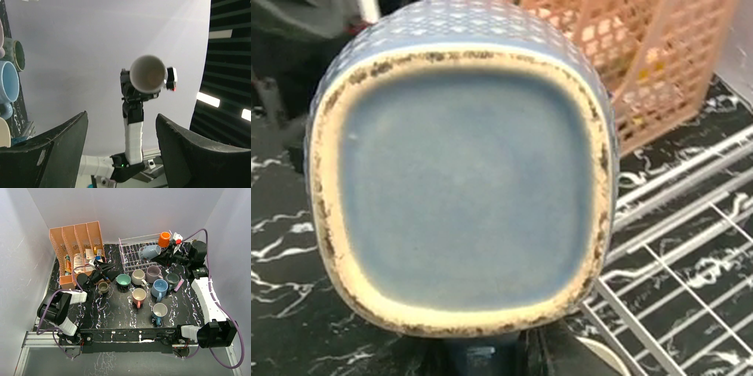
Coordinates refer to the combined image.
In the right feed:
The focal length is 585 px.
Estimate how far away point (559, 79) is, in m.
0.084
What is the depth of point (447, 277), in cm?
9.3
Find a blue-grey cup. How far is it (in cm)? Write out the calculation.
Location: (461, 172)
Opposite edges: (304, 166), (617, 166)
Size in pixels = 617 - 304 = 313 px
Physical size: about 4.8 cm
Distance from the camera = focal length * physical size / size in pixels = 585 * 4.8 / 313 = 9.0 cm
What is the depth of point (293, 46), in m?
0.331
